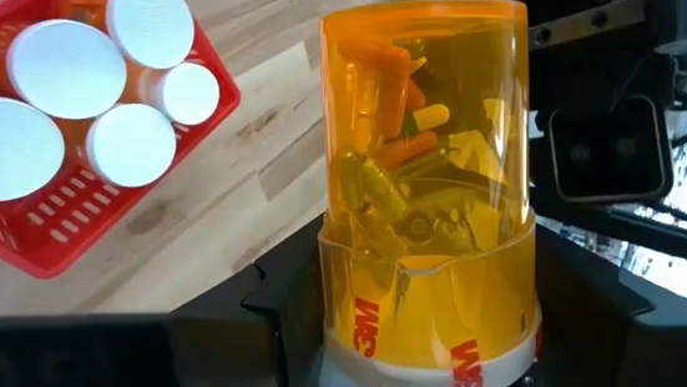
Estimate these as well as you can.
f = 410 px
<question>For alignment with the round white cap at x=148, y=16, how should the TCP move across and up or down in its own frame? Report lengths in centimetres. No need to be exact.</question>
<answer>14 centimetres to the left, 6 centimetres up</answer>
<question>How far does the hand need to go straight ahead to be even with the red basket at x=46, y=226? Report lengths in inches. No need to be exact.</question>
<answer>4 inches</answer>
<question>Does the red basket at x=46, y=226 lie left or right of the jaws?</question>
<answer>left</answer>
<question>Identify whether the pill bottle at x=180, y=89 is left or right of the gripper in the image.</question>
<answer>left</answer>
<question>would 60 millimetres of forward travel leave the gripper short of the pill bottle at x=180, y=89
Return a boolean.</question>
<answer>true</answer>
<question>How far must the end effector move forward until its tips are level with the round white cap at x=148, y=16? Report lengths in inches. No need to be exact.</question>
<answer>5 inches</answer>
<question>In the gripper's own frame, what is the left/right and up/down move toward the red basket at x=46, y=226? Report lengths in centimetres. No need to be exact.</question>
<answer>21 centimetres to the left, 5 centimetres down</answer>
